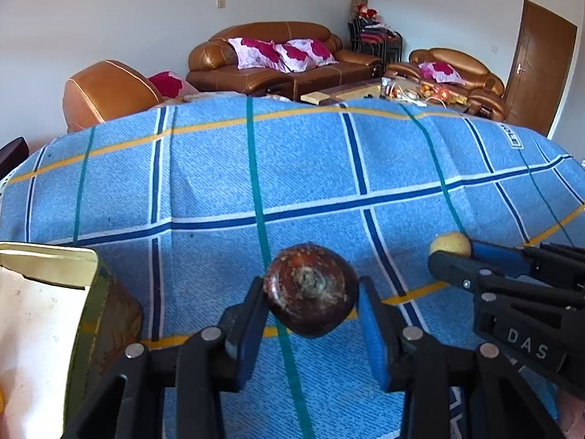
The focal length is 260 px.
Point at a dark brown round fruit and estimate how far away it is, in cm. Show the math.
Pixel: (312, 295)
Opposite edges: (276, 254), (342, 321)
Size in the image = sqrt((342 - 276)^2 + (321 - 254)^2) = 94 px
True size ≈ 4.0 cm
Depth = focal length * true size / size in the image = 260 * 4.0 / 94 = 11.1 cm
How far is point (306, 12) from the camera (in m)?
2.577
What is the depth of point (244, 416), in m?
0.098
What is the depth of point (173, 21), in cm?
159.3
